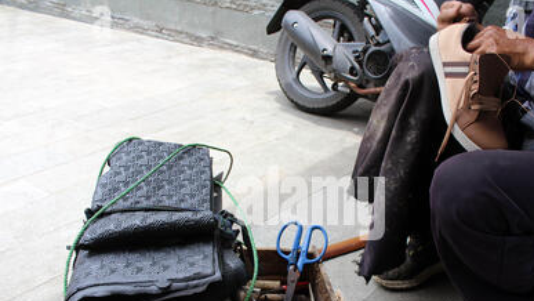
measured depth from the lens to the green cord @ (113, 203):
1.11 m
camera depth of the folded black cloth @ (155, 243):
1.07 m
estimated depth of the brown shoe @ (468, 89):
1.21 m
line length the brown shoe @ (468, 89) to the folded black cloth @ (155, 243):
0.62 m
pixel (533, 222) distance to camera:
1.19 m
